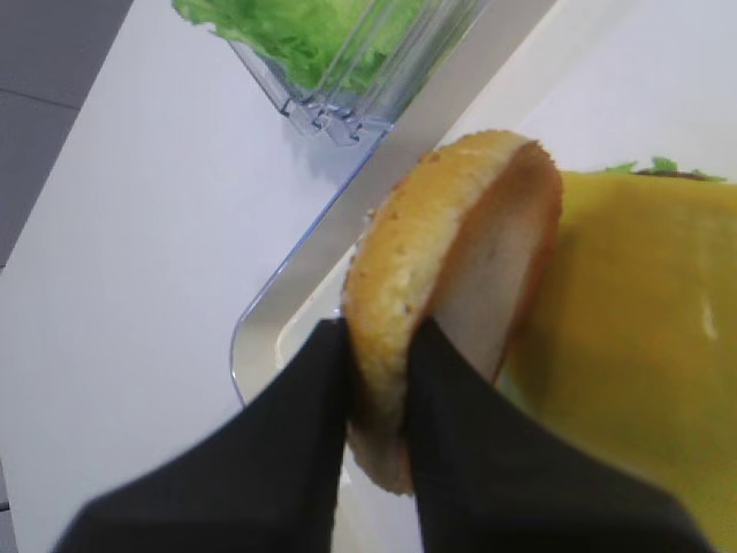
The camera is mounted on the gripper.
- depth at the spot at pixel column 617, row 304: 15.9 cm
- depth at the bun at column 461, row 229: 11.2 cm
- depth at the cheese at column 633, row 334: 15.5 cm
